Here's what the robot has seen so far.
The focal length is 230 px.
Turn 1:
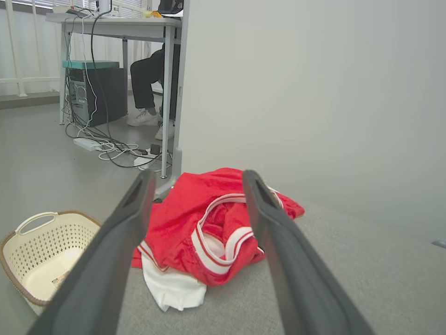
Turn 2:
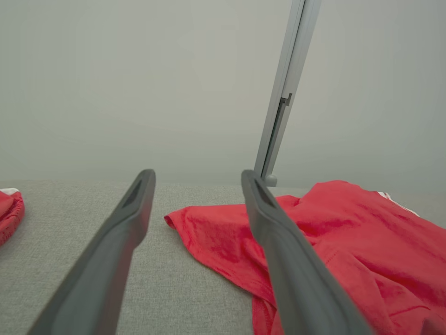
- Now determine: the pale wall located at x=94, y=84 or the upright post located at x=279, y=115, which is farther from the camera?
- the upright post
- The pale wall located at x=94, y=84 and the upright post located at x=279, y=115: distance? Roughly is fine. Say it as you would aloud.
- fifty-one centimetres
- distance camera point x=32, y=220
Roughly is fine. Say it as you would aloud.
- twenty-seven centimetres
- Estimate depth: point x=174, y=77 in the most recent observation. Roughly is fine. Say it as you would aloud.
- fifty-seven centimetres
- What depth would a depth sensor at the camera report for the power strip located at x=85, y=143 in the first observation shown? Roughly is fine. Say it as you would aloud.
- one hundred sixty-three centimetres
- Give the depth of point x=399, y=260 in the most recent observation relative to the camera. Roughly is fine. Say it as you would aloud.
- twenty-eight centimetres
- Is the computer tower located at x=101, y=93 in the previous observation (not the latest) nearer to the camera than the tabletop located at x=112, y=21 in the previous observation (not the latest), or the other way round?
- the tabletop
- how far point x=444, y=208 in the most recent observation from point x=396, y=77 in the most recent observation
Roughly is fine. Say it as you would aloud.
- thirty-eight centimetres
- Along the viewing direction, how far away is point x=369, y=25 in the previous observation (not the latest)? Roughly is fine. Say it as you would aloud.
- sixty centimetres
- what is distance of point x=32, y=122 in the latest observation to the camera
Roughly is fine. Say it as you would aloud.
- fifty-seven centimetres
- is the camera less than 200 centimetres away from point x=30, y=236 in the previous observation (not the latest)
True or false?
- true
